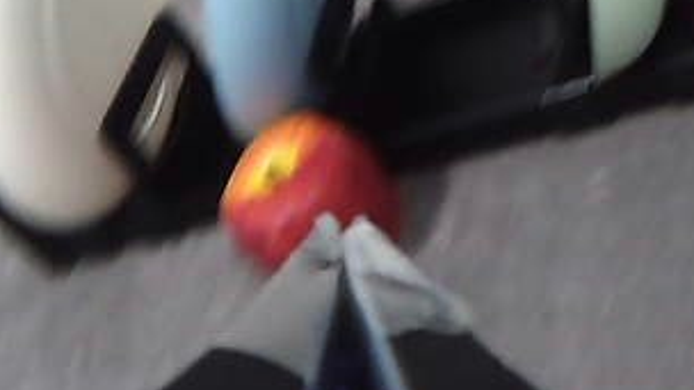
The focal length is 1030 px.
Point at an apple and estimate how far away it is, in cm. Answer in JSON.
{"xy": [302, 185], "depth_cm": 40.8}
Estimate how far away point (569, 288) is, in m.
0.381
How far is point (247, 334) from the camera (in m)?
0.099
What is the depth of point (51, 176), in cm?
48.6
